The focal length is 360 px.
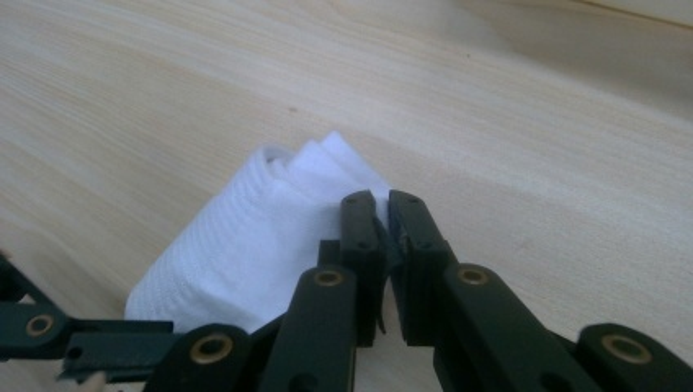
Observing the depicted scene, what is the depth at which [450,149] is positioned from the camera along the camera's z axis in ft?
0.452

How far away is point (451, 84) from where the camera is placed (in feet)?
0.469

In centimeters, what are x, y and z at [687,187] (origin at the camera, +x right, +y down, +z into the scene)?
(10.9, -0.3, 11.3)

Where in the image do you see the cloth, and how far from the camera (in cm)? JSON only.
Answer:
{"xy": [262, 237], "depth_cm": 8.9}

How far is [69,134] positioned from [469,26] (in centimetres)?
21.6

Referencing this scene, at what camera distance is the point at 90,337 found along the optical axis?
90 millimetres

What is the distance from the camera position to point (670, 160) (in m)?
0.116

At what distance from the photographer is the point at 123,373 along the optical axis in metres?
0.078

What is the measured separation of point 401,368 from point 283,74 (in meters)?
0.135

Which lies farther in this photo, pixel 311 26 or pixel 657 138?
pixel 311 26

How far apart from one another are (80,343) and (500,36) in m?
0.173

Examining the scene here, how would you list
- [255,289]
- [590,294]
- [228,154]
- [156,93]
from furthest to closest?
[156,93] > [228,154] > [590,294] > [255,289]

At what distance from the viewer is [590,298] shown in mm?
114

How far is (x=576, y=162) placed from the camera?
0.124 metres

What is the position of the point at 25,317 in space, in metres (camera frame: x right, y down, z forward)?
(-0.083, 0.031, 0.091)

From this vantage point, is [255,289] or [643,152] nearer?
[255,289]

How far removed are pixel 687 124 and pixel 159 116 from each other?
0.220 m

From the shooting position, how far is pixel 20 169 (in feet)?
0.665
